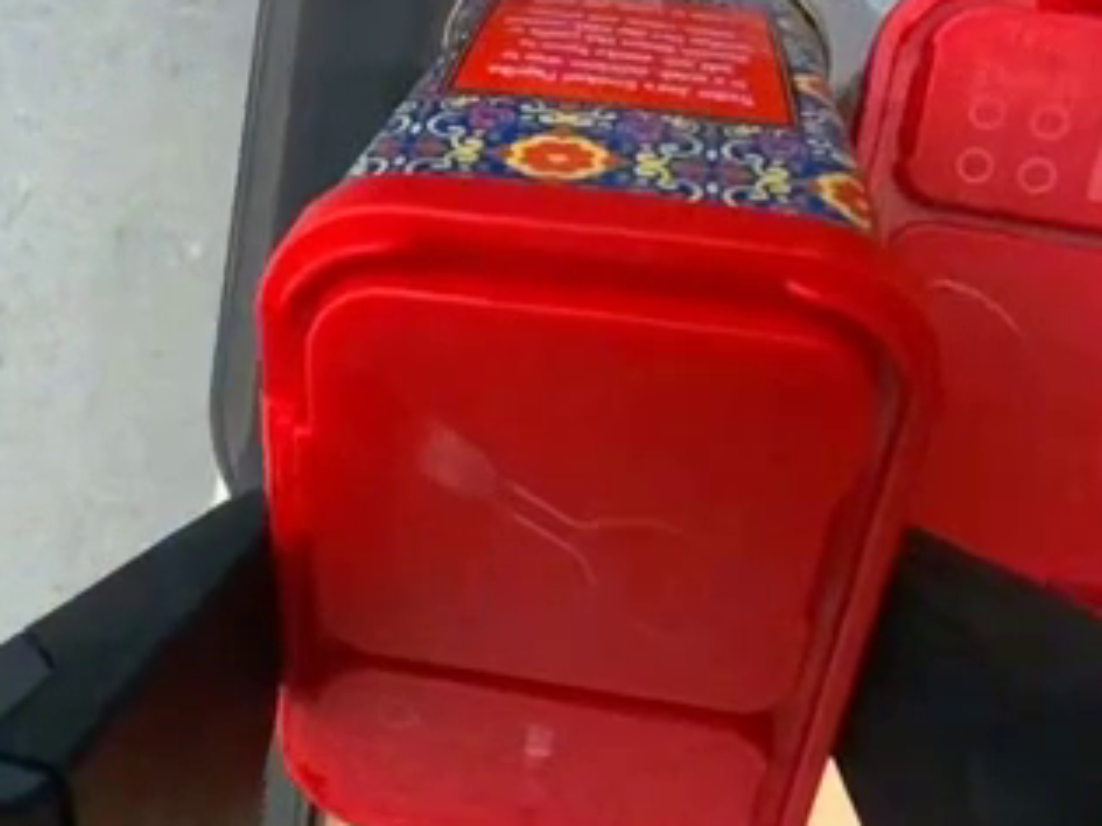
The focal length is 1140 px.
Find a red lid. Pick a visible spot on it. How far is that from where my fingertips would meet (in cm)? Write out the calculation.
Where the fingertips would meet: pixel (543, 556), depth ~ 11.0 cm
Red lid: pixel (596, 400), depth ~ 7.9 cm
Forward = object depth - fingertip depth = 7.9 - 11.0 = -3.1 cm
Right of the fingertips ~ 0.1 cm
Down from the fingertips ~ -1.6 cm
Total distance = sqrt(forward**2 + right**2 + down**2) = sqrt((-3.1)**2 + 0.1**2 + (-1.6)**2) = 3.5 cm
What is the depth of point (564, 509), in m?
0.084
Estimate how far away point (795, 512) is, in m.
0.080
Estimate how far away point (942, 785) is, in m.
0.080
